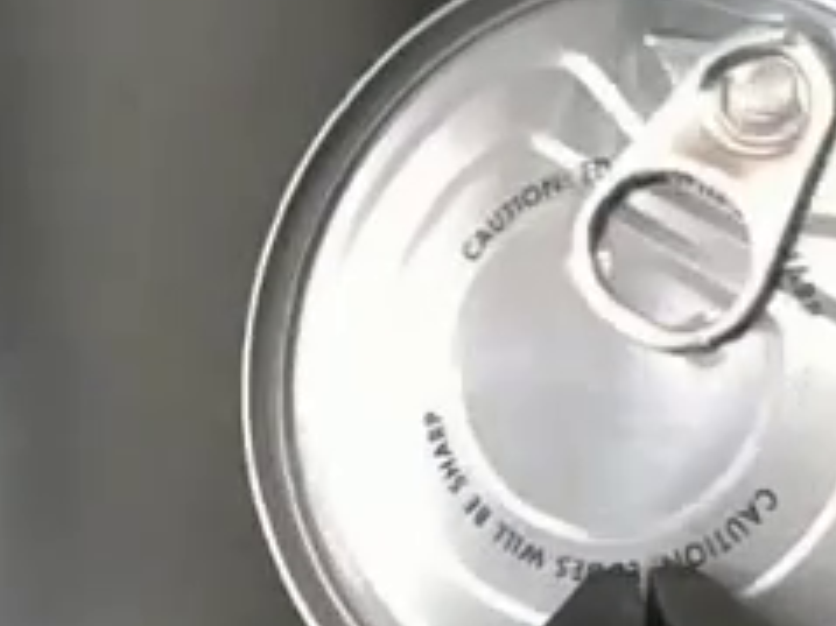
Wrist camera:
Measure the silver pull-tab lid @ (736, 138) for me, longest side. 4 cm.
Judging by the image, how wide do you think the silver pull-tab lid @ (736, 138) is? 2 cm.
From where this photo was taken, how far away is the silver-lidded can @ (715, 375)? 12 cm.
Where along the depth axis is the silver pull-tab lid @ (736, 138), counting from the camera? 12 cm.
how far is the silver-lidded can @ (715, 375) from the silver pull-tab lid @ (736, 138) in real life 3 cm.
